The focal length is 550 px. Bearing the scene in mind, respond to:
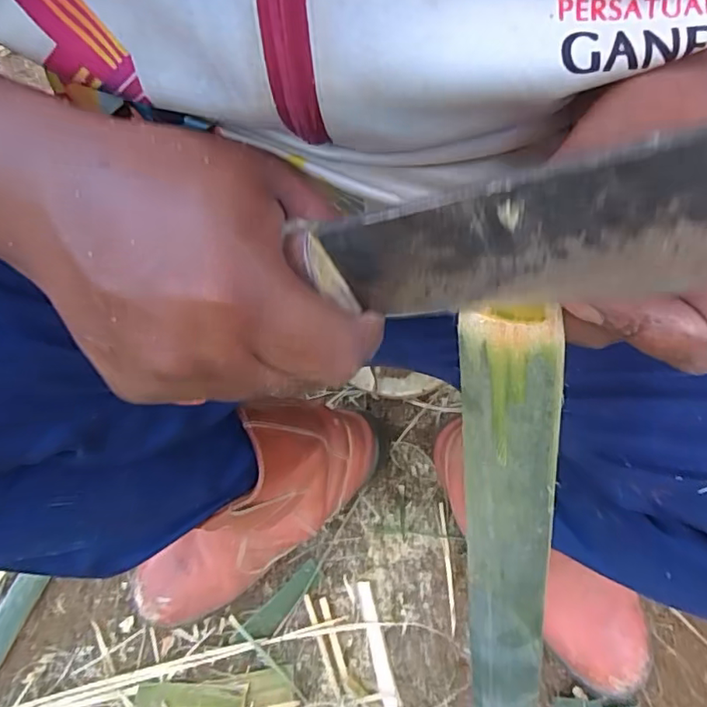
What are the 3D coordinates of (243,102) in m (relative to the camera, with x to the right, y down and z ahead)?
(-0.033, -0.078, 0.165)

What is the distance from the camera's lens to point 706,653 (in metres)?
0.57

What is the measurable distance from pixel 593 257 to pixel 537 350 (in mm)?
45

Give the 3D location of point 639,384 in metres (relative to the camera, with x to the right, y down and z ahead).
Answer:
(0.146, 0.014, 0.269)

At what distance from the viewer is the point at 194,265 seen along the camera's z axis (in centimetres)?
15.7

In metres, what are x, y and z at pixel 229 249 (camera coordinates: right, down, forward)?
(-0.034, -0.031, 0.157)

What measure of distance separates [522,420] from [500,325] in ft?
0.14

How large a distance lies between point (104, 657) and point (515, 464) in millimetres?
620

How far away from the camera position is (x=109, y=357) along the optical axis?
0.627 ft

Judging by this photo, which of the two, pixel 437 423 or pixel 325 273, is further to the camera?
pixel 437 423

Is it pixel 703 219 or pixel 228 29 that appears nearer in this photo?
pixel 703 219

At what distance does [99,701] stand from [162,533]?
1.070ft

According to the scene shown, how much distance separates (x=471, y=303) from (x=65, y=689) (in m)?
0.69

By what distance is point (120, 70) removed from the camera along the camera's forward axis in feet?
0.57

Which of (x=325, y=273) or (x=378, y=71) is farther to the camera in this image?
(x=325, y=273)

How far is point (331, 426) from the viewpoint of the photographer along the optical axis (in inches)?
21.77

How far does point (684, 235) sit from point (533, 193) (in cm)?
3.7

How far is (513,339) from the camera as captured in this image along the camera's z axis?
0.560 feet

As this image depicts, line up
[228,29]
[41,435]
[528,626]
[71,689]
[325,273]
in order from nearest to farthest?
[228,29]
[325,273]
[528,626]
[41,435]
[71,689]

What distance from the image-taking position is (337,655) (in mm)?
626

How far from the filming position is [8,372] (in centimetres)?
31.0

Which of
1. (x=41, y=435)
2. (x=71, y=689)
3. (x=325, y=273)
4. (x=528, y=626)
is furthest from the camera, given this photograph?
(x=71, y=689)

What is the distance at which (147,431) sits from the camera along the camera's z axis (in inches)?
14.31
